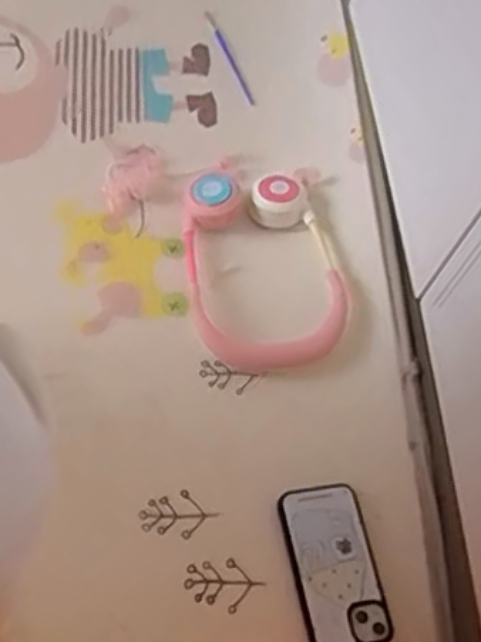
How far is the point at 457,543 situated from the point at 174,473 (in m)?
0.260

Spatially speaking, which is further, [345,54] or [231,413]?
[345,54]

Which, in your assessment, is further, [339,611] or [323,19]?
[323,19]

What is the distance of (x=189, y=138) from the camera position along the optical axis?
967mm

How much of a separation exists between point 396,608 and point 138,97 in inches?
25.75

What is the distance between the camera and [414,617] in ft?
2.217

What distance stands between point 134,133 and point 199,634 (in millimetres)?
590

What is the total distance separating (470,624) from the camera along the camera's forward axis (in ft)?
2.166

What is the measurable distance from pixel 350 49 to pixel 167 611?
0.711 m

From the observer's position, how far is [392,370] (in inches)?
31.70

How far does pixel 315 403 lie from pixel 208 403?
105 mm

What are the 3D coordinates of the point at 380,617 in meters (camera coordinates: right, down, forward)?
(0.123, 0.258, 0.678)

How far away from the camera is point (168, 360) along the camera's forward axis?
806mm

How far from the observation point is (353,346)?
0.815 m

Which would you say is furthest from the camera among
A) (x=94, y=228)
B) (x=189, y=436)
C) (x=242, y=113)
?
(x=242, y=113)

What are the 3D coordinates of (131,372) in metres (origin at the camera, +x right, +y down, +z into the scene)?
(-0.110, 0.052, 0.792)

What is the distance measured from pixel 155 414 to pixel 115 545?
14.0 centimetres

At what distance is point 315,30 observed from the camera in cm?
108.7

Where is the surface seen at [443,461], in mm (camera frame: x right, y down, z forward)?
(185, 130, 736)

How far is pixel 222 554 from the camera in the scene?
69.7cm

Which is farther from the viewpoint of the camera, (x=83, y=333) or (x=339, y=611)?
(x=83, y=333)

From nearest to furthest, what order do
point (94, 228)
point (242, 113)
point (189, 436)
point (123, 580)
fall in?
point (123, 580)
point (189, 436)
point (94, 228)
point (242, 113)

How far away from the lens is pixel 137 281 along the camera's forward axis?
84.9 cm
